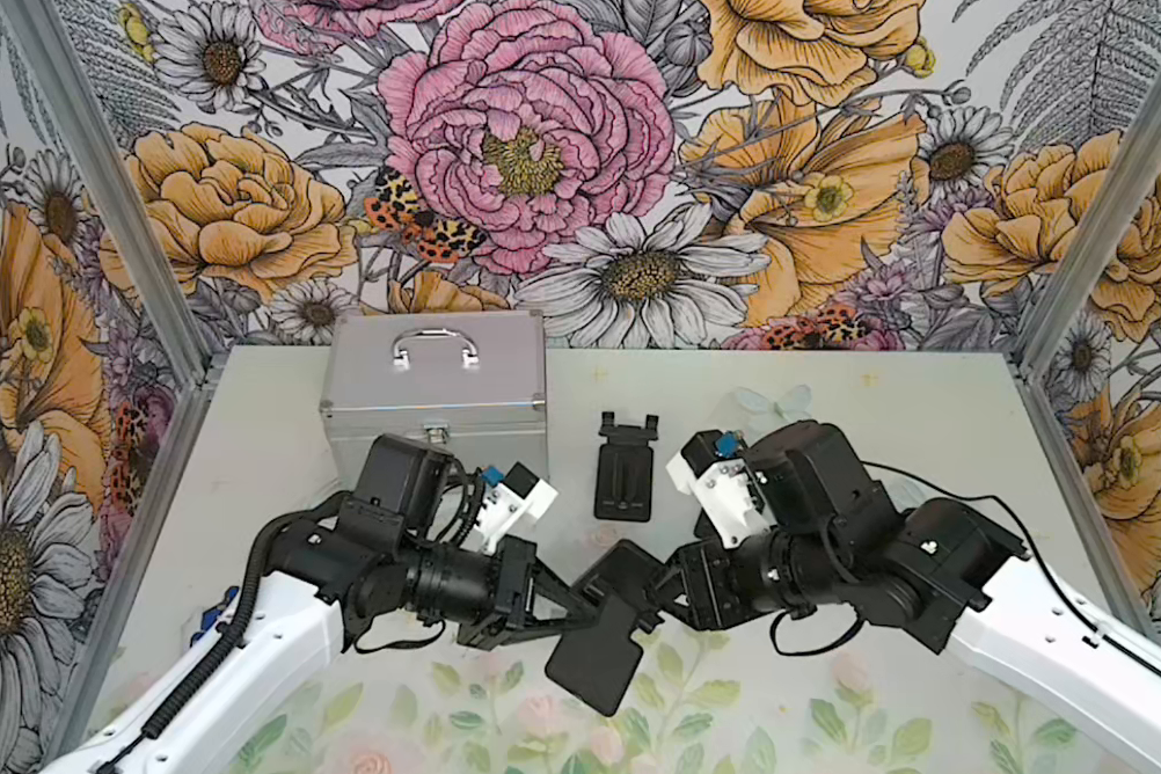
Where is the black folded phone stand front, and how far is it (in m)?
(625, 466), 1.029 m
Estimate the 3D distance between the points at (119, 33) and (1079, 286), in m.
1.190
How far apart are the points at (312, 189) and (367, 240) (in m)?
0.095
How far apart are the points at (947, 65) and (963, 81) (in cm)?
3.0
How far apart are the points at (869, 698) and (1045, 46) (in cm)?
72.0
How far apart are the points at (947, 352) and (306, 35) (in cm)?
95.0
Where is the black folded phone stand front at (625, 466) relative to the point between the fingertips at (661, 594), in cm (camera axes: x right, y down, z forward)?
-1.6, -9.9, 28.6
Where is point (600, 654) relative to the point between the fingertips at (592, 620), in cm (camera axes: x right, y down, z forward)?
0.7, 2.8, 0.1
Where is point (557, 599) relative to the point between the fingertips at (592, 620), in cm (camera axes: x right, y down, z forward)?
-2.9, -1.8, -0.7
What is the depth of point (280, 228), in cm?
111.9
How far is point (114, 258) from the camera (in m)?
1.082
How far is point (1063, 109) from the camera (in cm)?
100.0
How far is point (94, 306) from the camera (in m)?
1.036
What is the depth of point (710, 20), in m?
0.922
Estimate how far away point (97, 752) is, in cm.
44.8
